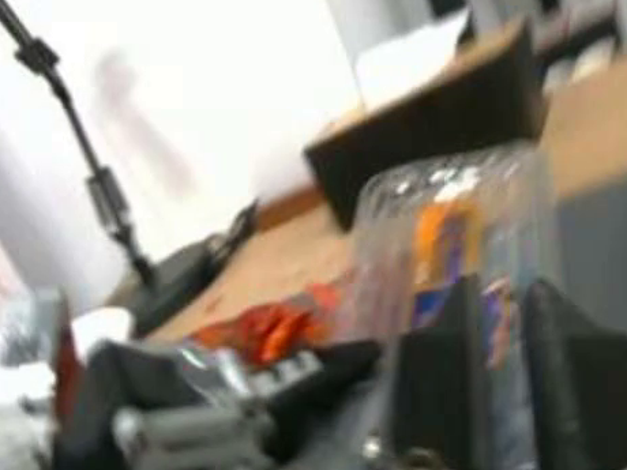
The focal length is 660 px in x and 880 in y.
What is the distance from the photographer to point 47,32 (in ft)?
3.363

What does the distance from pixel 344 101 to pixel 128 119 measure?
0.338 metres

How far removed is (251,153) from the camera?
2.903 feet

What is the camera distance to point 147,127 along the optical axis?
3.282ft

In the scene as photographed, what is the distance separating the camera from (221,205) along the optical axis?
38.69 inches

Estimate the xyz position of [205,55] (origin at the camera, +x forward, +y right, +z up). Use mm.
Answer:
(867, -125, 164)

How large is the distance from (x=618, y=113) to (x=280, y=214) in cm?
44.3

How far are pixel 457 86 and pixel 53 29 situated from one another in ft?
2.114

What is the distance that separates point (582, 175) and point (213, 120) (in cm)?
50.8

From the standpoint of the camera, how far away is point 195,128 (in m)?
0.957

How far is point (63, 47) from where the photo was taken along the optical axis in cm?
102.0

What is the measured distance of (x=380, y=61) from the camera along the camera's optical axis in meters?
0.885

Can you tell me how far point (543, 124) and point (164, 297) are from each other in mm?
453

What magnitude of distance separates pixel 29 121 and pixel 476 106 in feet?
2.488

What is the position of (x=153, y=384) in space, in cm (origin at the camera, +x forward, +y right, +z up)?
(25.8, -5.7, -4.2)

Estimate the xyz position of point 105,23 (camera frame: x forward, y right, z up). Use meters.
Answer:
(0.970, -0.267, 0.209)

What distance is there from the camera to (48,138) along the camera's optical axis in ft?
3.600

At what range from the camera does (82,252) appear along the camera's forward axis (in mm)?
1154
